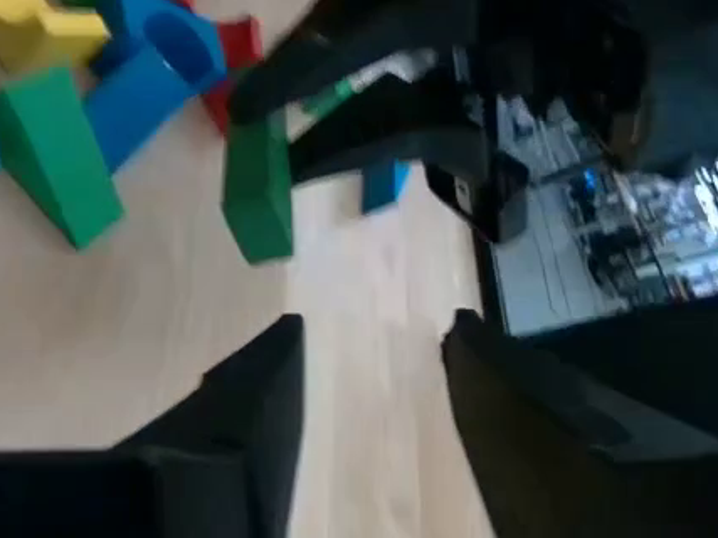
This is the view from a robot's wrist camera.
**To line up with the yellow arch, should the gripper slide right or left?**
Left

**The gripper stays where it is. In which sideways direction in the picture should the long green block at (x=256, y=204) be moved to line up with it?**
Right

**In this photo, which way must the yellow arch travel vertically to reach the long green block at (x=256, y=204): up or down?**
Down

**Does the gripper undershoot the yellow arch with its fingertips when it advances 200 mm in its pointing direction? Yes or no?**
No

